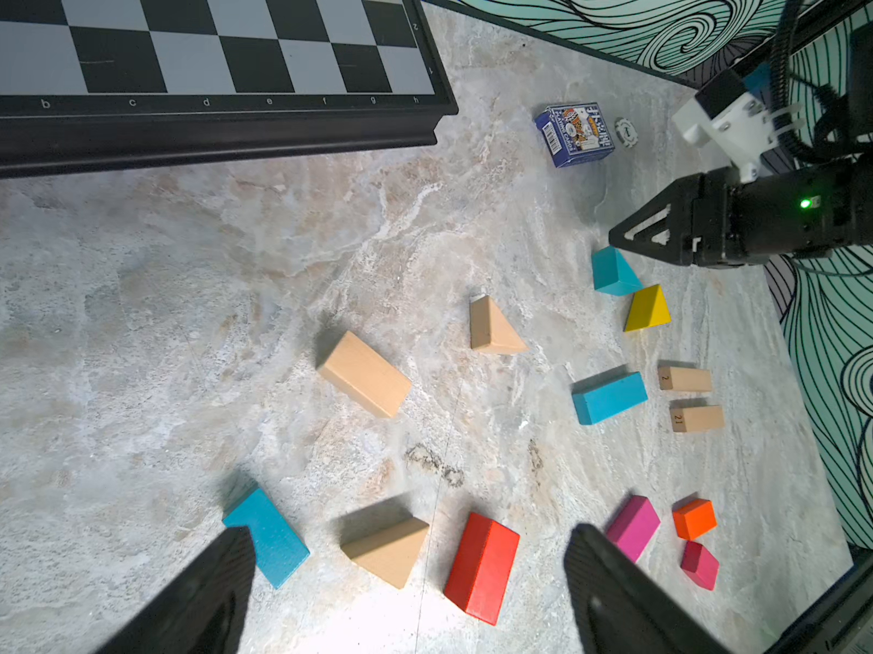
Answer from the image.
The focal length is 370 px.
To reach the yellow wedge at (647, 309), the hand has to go right.
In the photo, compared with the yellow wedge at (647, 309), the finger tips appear lower.
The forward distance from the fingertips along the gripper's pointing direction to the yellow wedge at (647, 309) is 30 centimetres.
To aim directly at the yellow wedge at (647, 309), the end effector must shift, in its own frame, down.
